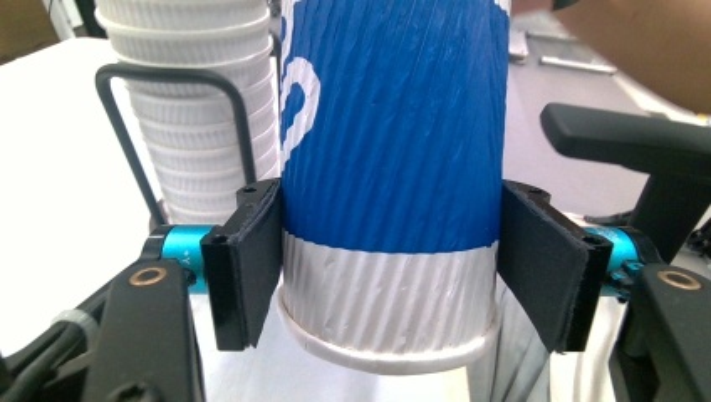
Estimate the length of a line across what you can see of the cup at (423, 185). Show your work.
Actual size ~ 4.7 cm
Edge pixels: (282, 185), (500, 185)
Apparent size = 500 - 282 = 218 px
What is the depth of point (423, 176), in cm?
6.7
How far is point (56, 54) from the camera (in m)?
0.497
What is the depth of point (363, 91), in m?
0.065
